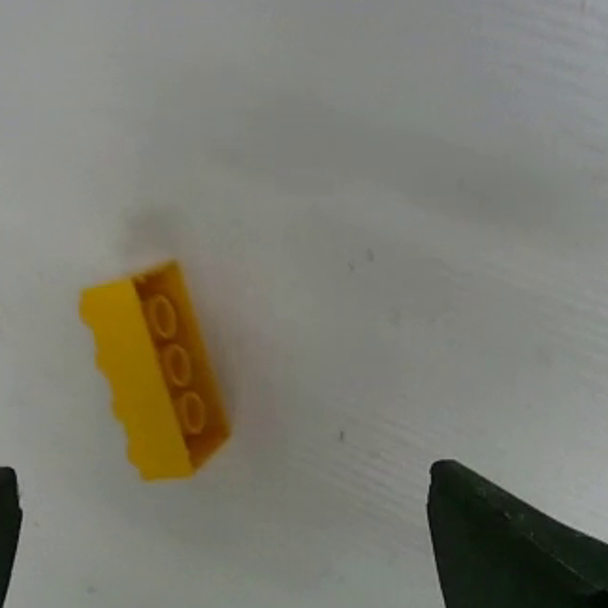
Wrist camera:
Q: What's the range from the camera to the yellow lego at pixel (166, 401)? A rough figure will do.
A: roughly 0.22 metres
